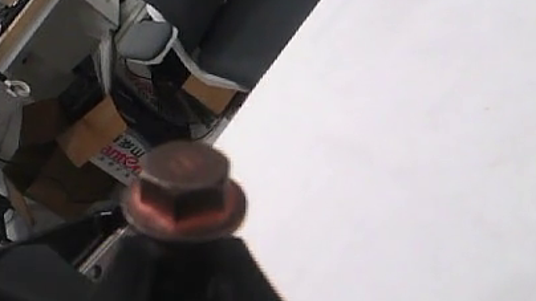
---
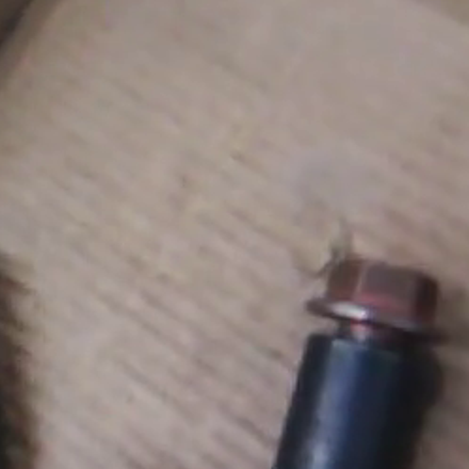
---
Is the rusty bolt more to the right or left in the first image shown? left
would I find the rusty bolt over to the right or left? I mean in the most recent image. right
